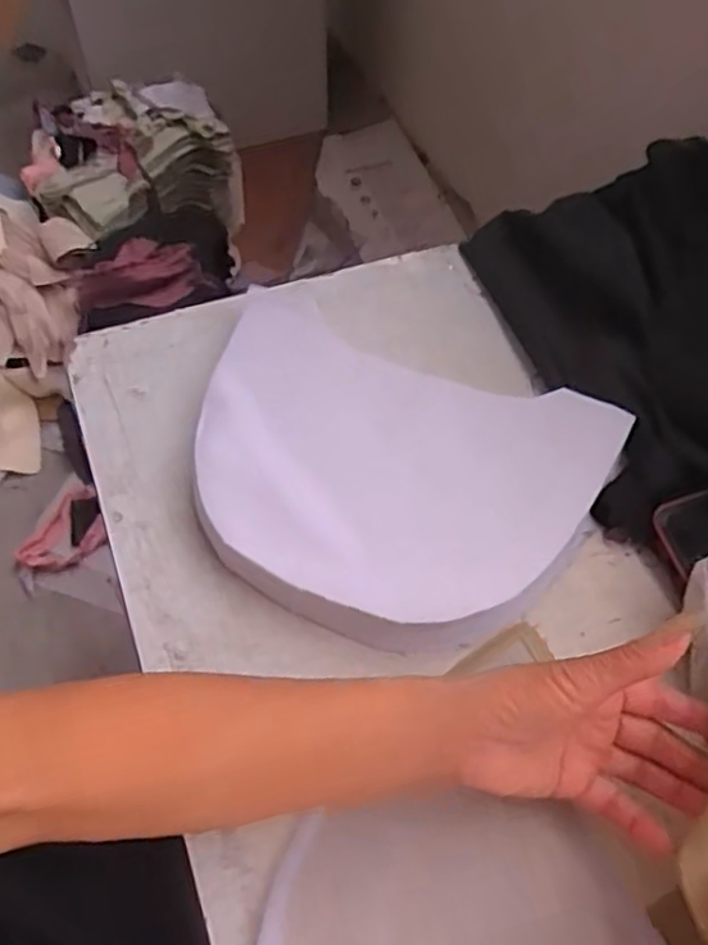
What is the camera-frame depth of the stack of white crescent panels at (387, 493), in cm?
49.8
